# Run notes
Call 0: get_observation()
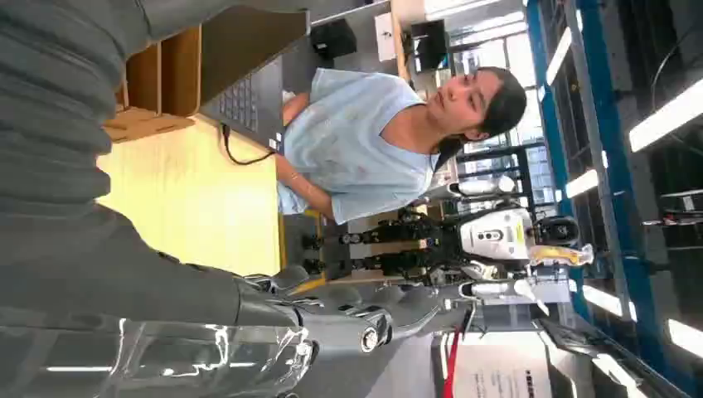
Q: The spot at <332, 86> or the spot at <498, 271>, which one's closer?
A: The spot at <332, 86>.
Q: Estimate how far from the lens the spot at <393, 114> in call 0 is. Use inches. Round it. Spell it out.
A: Forty-one inches.
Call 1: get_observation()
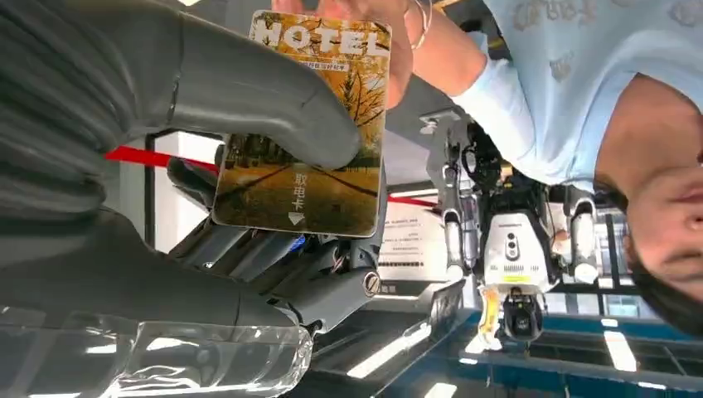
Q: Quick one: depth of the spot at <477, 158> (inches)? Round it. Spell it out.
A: Seventy-six inches.
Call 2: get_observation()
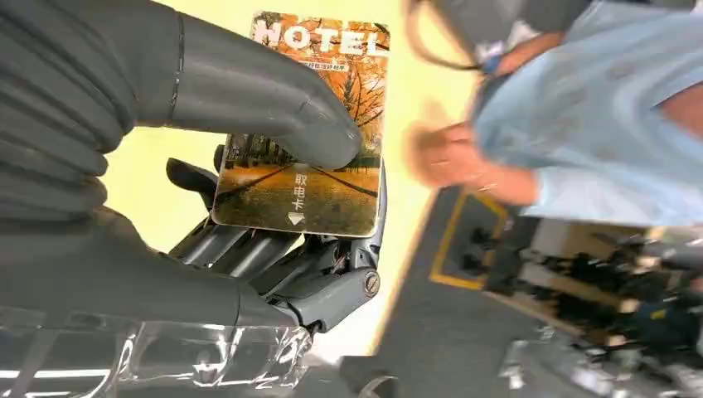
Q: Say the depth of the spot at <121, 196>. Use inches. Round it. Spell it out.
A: Ten inches.
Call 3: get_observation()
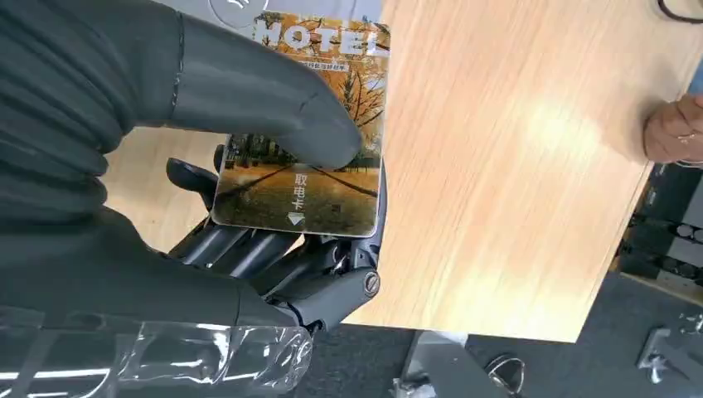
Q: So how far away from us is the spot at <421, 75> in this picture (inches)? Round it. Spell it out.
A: Ten inches.
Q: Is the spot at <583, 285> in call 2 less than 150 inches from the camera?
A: Yes.
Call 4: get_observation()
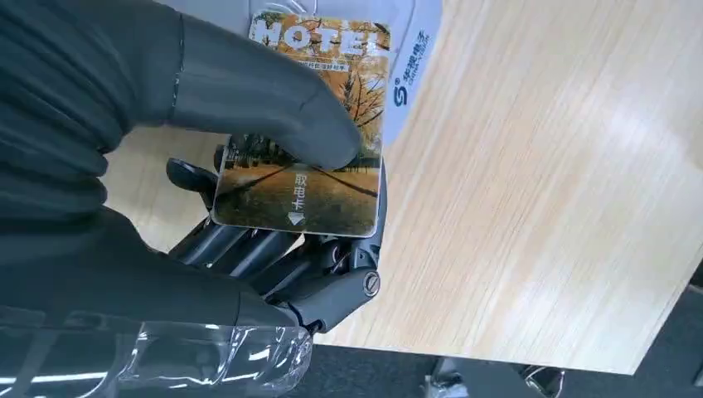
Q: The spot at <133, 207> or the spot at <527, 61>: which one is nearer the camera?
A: The spot at <133, 207>.
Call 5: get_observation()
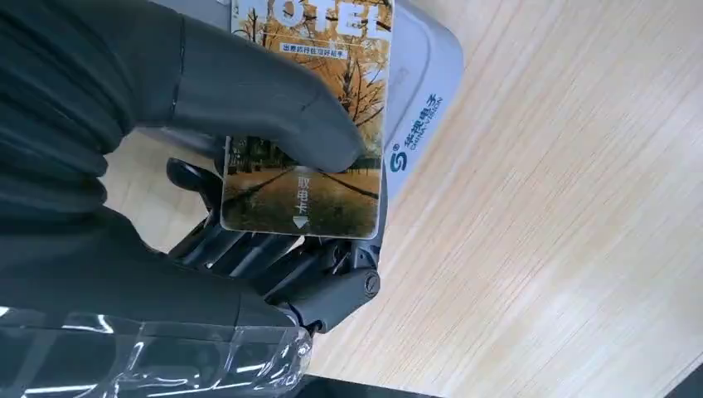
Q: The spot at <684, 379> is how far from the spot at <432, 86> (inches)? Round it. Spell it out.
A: Eighteen inches.
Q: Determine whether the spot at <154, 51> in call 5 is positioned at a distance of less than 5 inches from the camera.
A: Yes.
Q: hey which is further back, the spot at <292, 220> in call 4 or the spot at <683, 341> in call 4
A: The spot at <683, 341> in call 4.
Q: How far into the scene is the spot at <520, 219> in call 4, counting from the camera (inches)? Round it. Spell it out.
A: Eleven inches.
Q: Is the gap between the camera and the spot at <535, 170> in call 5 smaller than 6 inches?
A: No.
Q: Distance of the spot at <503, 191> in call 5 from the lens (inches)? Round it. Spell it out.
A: Eight inches.
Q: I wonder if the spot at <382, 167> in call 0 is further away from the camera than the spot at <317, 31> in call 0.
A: No.
